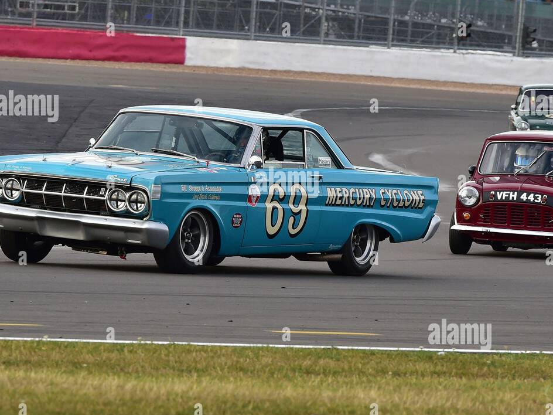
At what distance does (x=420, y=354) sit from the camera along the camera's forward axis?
8.01m

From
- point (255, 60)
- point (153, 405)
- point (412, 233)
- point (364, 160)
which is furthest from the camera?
point (255, 60)

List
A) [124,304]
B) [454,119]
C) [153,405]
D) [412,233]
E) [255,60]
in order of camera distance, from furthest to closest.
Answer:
[255,60] → [454,119] → [412,233] → [124,304] → [153,405]

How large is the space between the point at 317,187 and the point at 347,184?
42 centimetres

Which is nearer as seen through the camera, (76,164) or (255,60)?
(76,164)

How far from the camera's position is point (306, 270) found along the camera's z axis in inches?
514

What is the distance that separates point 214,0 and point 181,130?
103 ft

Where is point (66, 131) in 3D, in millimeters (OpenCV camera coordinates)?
(-3844, -1399, 24081)

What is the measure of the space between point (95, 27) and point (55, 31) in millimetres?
1947

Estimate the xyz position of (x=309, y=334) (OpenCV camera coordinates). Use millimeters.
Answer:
(215, 838, 8677)

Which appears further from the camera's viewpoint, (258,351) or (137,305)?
(137,305)

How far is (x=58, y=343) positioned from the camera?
7556 millimetres

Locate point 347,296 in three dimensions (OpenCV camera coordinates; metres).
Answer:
(0.58, 0.73, 10.73)

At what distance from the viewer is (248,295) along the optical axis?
10321mm

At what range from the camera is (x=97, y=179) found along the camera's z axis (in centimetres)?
1054

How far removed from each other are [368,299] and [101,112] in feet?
57.1

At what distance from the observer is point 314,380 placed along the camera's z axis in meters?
6.84

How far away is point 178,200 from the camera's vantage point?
10.7 metres

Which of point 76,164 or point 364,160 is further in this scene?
point 364,160

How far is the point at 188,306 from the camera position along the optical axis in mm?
9473

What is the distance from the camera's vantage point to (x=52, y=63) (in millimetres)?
38374

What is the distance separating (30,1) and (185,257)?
31.3 metres

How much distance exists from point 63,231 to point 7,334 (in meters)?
2.76
